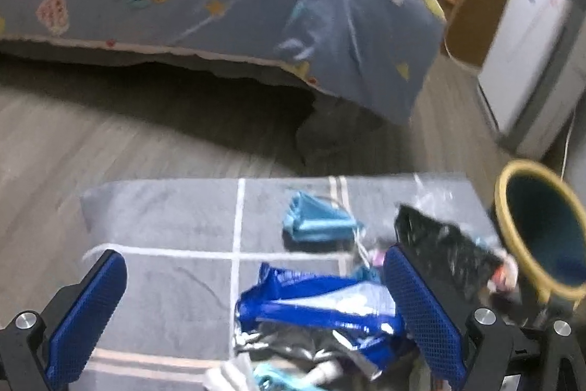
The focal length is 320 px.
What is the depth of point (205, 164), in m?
0.718
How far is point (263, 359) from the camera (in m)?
0.255
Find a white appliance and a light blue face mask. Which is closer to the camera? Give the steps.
White appliance: at (526, 88), depth ≈ 70.1 cm
Light blue face mask: at (312, 220), depth ≈ 33.3 cm
Depths: 33.3 < 70.1
Closer: light blue face mask
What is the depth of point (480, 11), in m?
1.082
